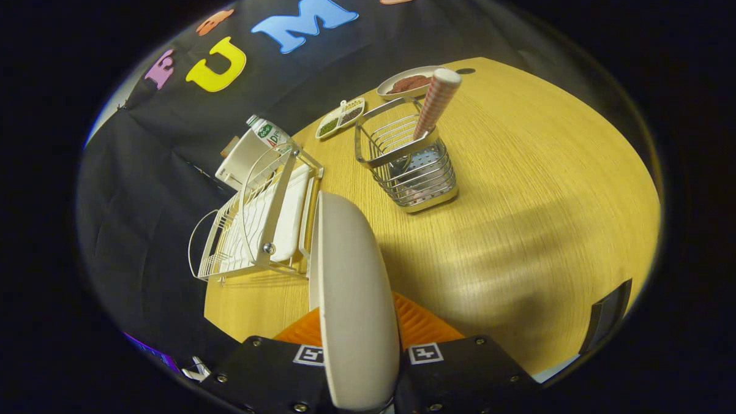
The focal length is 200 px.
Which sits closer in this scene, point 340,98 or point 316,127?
point 316,127

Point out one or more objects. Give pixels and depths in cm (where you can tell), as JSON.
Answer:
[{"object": "spoon", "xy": [436, 101], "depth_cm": 8.8}, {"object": "pale grey plate", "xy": [353, 294], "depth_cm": 7.4}, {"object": "wooden table", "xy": [525, 203], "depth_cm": 15.1}, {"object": "white wire dish rack", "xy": [261, 221]}, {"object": "metal wire basket", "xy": [411, 160]}, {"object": "bottle", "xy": [269, 134], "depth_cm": 46.0}]

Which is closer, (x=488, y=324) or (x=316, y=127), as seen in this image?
(x=488, y=324)

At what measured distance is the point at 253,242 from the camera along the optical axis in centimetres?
39.8

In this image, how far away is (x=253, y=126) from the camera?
0.433 meters

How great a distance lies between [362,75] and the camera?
0.617m

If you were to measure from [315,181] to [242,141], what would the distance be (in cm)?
33.6

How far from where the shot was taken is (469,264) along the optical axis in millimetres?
152

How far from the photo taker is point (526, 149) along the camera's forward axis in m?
0.178

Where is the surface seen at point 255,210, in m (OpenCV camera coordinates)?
(-0.297, 0.009, 0.472)

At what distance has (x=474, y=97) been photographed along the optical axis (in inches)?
11.47

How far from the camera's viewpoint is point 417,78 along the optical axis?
406 millimetres

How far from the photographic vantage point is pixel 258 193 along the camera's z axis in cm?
54.3

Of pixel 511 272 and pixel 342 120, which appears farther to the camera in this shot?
pixel 342 120

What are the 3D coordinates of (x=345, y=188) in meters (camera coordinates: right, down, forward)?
(-0.037, -0.034, 0.326)

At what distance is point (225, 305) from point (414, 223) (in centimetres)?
52.4

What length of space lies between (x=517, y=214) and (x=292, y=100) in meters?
0.850
